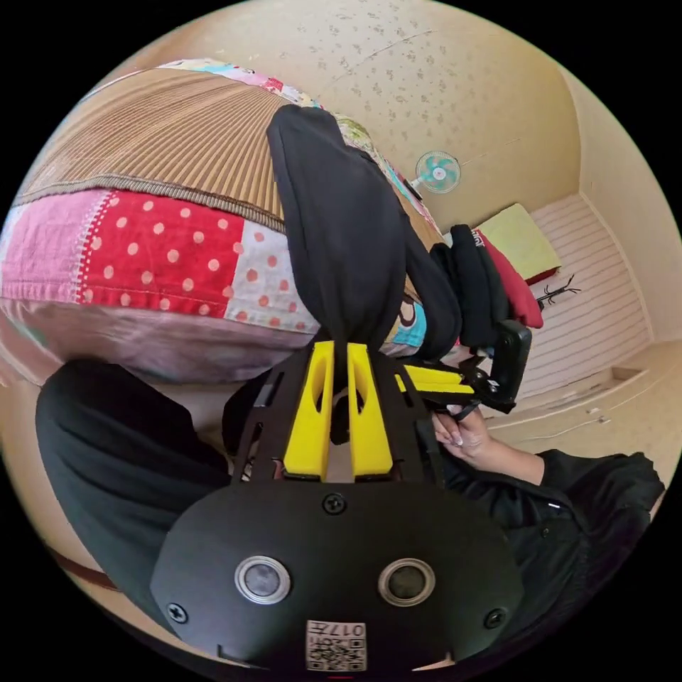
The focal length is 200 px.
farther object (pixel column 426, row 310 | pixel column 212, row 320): pixel column 426, row 310
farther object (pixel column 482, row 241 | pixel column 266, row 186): pixel column 482, row 241
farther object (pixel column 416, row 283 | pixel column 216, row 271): pixel column 416, row 283
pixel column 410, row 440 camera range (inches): 2.7
